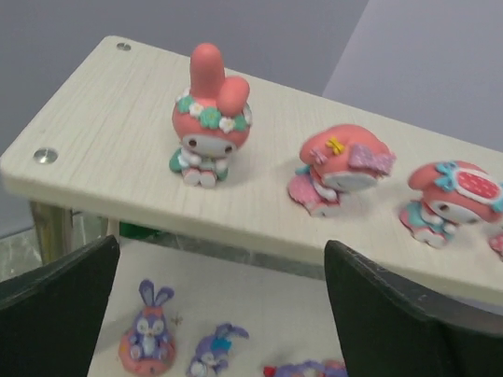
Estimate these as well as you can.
Operator: By how much, and which way, is the purple bow located at (362, 159) off to the side of the gripper? (Unit: inches) No need to be exact.
Robot: That's 3 inches right.
Operator: After a 5 inches push forward along its pointing axis, is the end effector still shy of the pink figurine located at (460, 194)?
Robot: Nope.
Operator: How much more forward travel do the fingers need to be level with the pink toy located at (211, 112)? (Unit: inches) No need to be exact.
Robot: Approximately 3 inches.
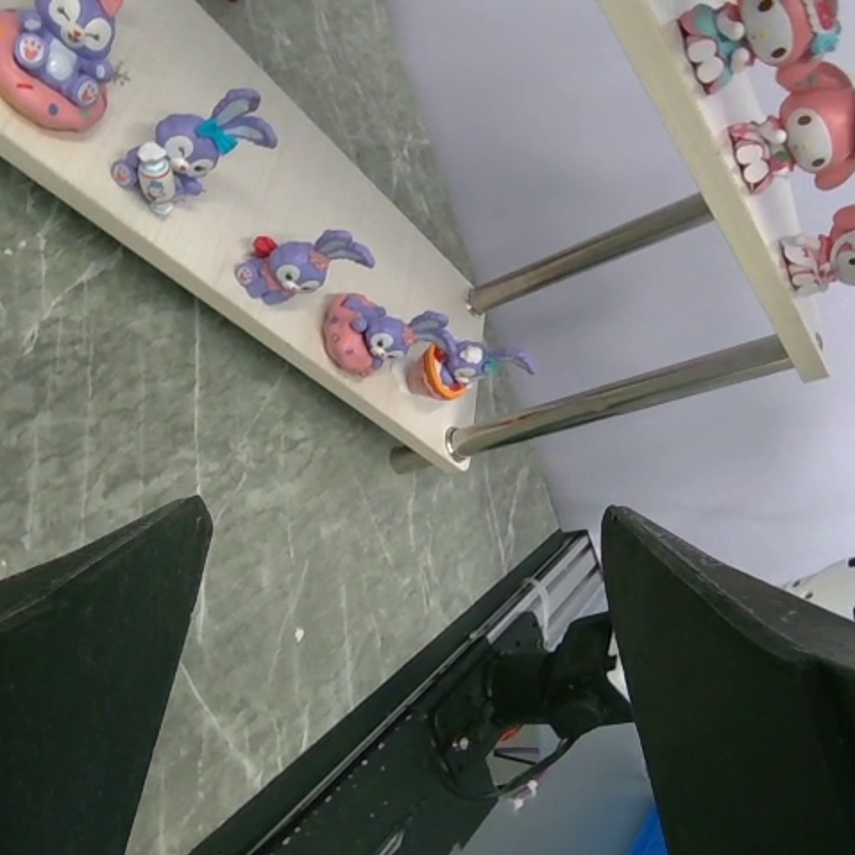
Operator: By how much, and which way, is the rounded pink toy located at (782, 34) off to the side of the gripper? (Unit: inches) No need to be exact.
Robot: That's 6 inches right.
Operator: After a 5 inches push forward along its pointing axis, is the end effector still shy of the rounded pink toy located at (782, 34)?
Robot: Yep.
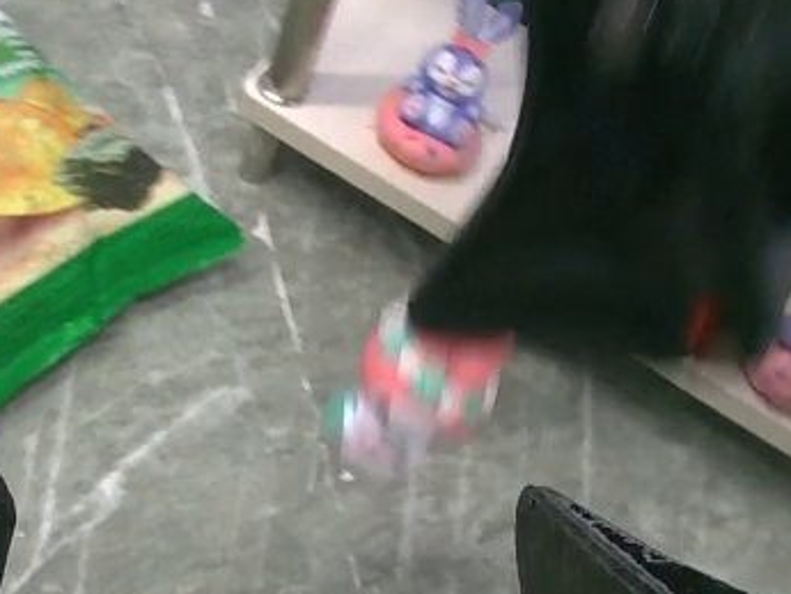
Operator: By how much, and which way, is the green chip bag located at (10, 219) off to the side of the gripper? (Unit: inches) No need to be exact.
Robot: That's 5 inches left.
Operator: After a 20 inches push forward along its pointing axis, is the end effector still shy of the pink toy located at (427, 120)?
Robot: Nope.
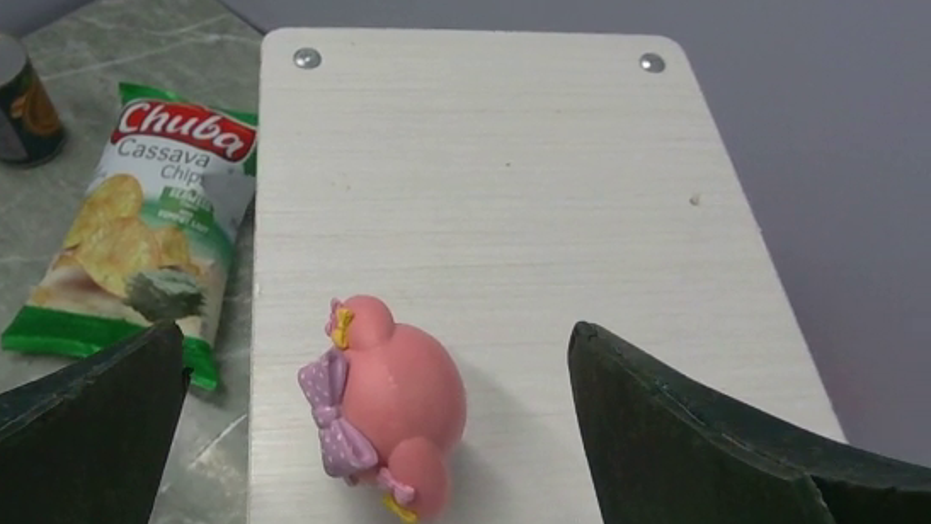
Operator: By how much, and which way, is the green chip bag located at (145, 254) off to the side of the gripper? (Unit: inches) No need to be exact.
Robot: That's 8 inches left.
Operator: After a 4 inches push forward along its pointing axis, is the end effector still shy of the green chip bag?
Robot: Yep.
